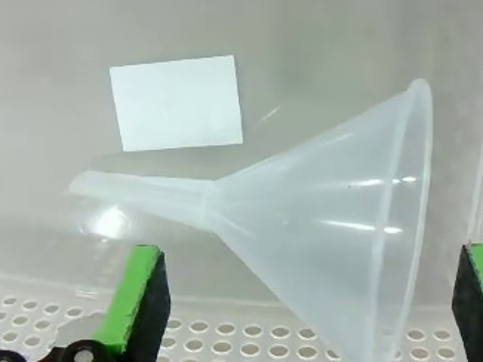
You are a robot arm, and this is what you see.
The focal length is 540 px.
For a 7.9 cm opening, is the white label at pixel (174,104) narrow enough? Reply YES or NO. Answer: YES.
